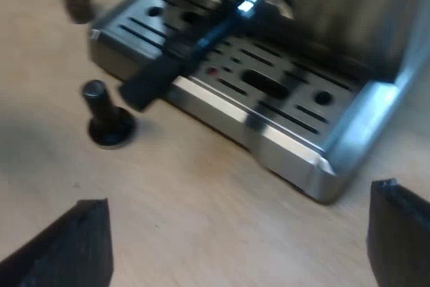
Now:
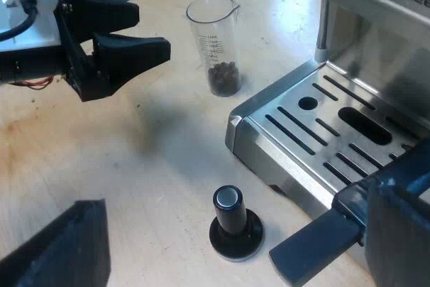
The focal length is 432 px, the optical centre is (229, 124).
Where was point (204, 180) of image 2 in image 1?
[76, 93]
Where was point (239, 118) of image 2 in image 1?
[96, 31]
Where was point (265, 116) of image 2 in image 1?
[119, 25]
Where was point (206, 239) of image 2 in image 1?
[85, 136]
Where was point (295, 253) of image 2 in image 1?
[137, 85]
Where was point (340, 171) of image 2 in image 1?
hidden
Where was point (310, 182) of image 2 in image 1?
hidden
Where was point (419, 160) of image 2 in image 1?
[220, 14]
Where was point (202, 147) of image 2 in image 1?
[69, 67]
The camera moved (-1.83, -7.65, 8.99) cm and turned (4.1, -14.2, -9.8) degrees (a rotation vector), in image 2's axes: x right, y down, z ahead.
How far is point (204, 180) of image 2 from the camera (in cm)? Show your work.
Same point in image 1: (76, 93)
Lens distortion: small
Without the rotation = (76, 93) rotated by (-4.1, 14.2, 9.8) degrees = (193, 109)
Shift in y = 109 − 180 = -71 px
Pixels from centre = 109 − 124 = -15 px
Depth = (focal length × move down − pixels from centre × move ahead) ÷ shift = (432 × (-7.65) − (-15) × 8.99) ÷ (-71) = (-3304.8 − (-134.85)) ÷ (-71) = -3169.95 ÷ (-71) = 44.6 cm
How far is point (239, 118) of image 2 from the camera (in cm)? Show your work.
Same point in image 1: (96, 31)
Lens distortion: small
Without the rotation = (96, 31) rotated by (-4.1, 14.2, 9.8) degrees = (222, 55)
Shift in y = 55 − 118 = -63 px
Pixels from centre = 55 − 124 = -69 px
Depth = (focal length × move down − pixels from centre × move ahead) ÷ shift = (432 × (-7.65) − (-69) × 8.99) ÷ (-63) = (-3304.8 − (-620.31)) ÷ (-63) = -2684.49 ÷ (-63) = 42.6 cm
